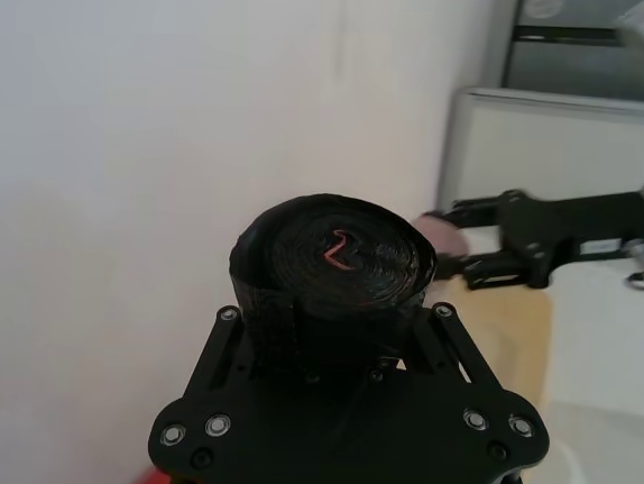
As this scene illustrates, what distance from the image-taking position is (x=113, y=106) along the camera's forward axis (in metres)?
0.230

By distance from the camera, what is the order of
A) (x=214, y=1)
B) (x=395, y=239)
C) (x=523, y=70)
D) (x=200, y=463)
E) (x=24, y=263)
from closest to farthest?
(x=200, y=463)
(x=395, y=239)
(x=24, y=263)
(x=214, y=1)
(x=523, y=70)

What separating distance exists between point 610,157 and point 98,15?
0.790m

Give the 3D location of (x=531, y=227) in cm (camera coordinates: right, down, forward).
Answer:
(13.6, -1.0, 28.6)

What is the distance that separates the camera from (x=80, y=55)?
0.675 ft

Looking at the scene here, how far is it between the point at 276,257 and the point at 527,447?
2.95 inches

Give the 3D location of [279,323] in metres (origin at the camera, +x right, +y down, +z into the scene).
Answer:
(-0.011, 0.021, 0.113)

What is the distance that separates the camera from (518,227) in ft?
0.945

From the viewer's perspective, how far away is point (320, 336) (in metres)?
0.111

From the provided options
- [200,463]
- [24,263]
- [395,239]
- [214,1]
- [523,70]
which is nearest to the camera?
[200,463]

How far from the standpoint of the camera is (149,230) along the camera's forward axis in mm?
278

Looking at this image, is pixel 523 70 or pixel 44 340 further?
pixel 523 70

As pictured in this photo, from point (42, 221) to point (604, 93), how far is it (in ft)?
3.370

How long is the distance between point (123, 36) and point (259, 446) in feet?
0.697

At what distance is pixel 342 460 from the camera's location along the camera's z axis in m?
0.099

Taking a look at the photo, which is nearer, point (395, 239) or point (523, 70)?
point (395, 239)

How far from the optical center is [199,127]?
0.287 m

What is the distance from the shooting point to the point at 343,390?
0.114 meters

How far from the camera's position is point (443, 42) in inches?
26.94

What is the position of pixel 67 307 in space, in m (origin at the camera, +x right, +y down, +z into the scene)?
(-0.140, 0.036, 0.241)

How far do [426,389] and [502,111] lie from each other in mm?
773

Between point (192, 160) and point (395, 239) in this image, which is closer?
point (395, 239)

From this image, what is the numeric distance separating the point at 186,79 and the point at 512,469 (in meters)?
0.257
